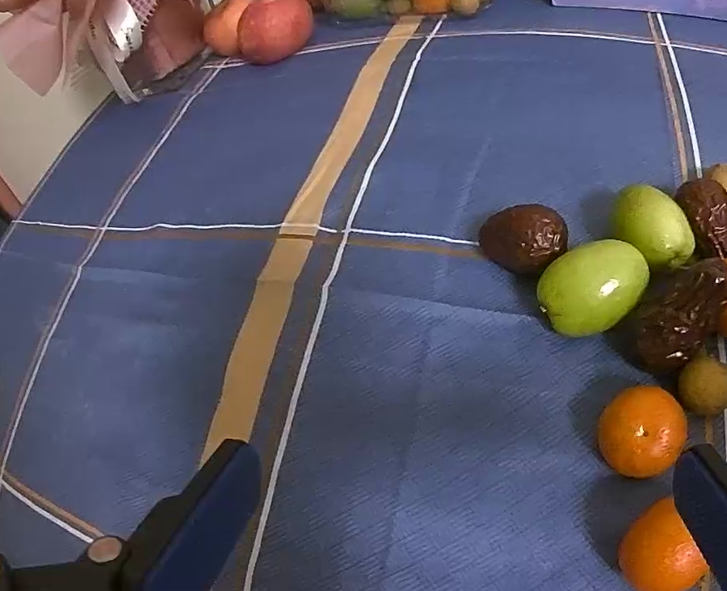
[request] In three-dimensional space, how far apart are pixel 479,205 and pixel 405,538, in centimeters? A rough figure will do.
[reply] Around 18 centimeters, point to point.
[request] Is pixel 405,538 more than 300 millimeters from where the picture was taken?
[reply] No.
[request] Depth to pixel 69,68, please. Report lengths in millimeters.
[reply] Its depth is about 379 millimeters.
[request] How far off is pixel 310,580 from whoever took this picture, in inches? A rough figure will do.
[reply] I'd estimate 7 inches.
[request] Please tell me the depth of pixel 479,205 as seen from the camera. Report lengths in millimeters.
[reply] Roughly 265 millimeters from the viewpoint.
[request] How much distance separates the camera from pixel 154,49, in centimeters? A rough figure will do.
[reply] Close to 45 centimeters.
